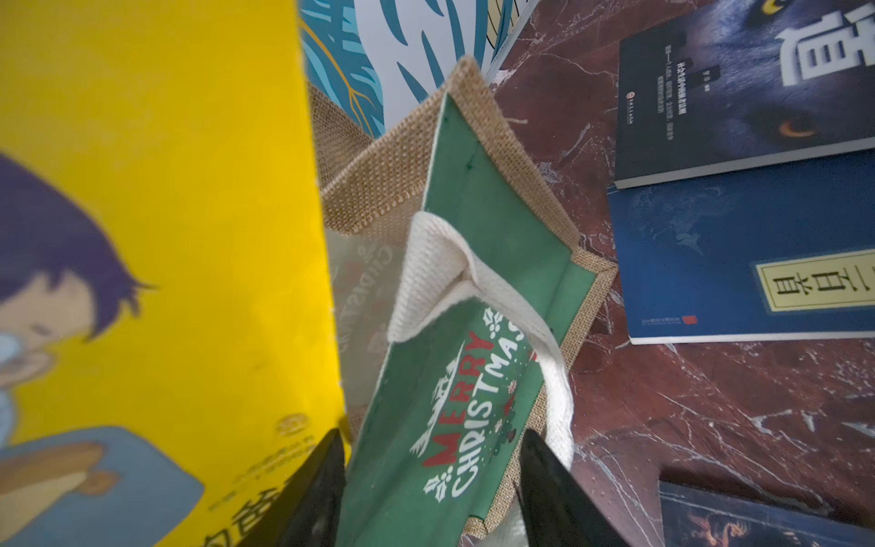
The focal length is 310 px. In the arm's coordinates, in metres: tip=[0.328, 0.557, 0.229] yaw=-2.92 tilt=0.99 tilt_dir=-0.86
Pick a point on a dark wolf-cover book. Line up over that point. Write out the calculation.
Dark wolf-cover book: pixel (748, 82)
Spot straight below the gripper: (576, 415)
Gap right in the picture ≈ 0.155 m
Gap up in the picture ≈ 0.214 m
Picture right, in the arm's axes = (cos(yaw), sin(yaw)) = (cos(-2.92), sin(-2.92)) = (-0.976, -0.220)
Picture up, in the arm's axes = (-sin(yaw), cos(yaw)) = (0.220, -0.976)
Move = gap right × picture right + gap up × picture up = 0.155 × (-0.976, -0.220) + 0.214 × (0.220, -0.976) = (-0.104, -0.243) m
New position = tip + move = (0.328, 0.557) + (-0.104, -0.243) = (0.224, 0.314) m
Distance to move = √((-0.104)² + (-0.243)²) = 0.264 m
Lined up to begin with (within 0.02 m)? 0.264 ≥ 0.02, so no
